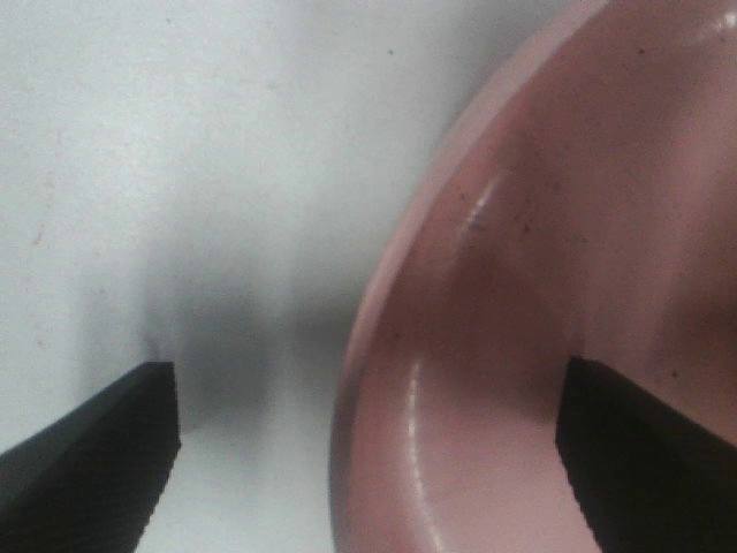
What is the depth value of pixel [44, 143]? Answer: 11.0 centimeters
How far is pixel [380, 192] from me, looking through this camera? Answer: 11.8 centimeters
From where this photo was taken, how far away is pixel [190, 48]? Answer: 10.9 centimeters
Along the viewing direction, how far away is pixel [327, 402]? Answer: 12.9 centimeters
Are the camera and pixel [631, 100] separated by more than 19 centimeters? Return a boolean. Answer: False
Please report the distance between the lens and pixel [204, 58]. Answer: 10.9 centimeters
